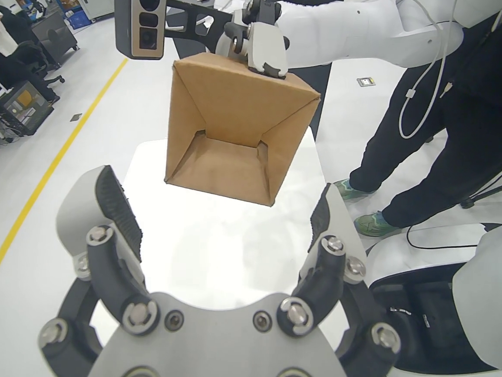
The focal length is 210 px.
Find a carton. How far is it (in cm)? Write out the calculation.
Location: (232, 130)
Opposite edges: (169, 113), (298, 145)
Size in the image = sqrt((298 - 169)**2 + (145 - 113)**2) = 133 px
Actual size ~ 7.8 cm
Depth = focal length * actual size / size in the image = 210 * 7.8 / 133 = 12.3 cm
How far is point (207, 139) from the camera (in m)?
0.146
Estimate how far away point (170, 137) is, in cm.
12.8
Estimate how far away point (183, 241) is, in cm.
50.7
